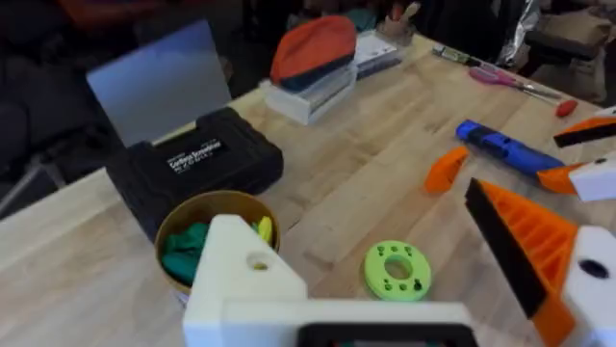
| estimated depth of the surface at <94, 34> (mm) | 1290 |
| estimated depth of the surface at <357, 66> (mm) | 812 |
| estimated depth of the surface at <89, 63> (mm) | 1574 |
| estimated depth of the surface at <455, 187> (mm) | 605 |
| estimated depth of the surface at <184, 106> (mm) | 1694 |
| estimated depth of the surface at <420, 176> (mm) | 621 |
| spatial distance the surface at <357, 66> to the surface at <94, 34> (mm) | 1052 |
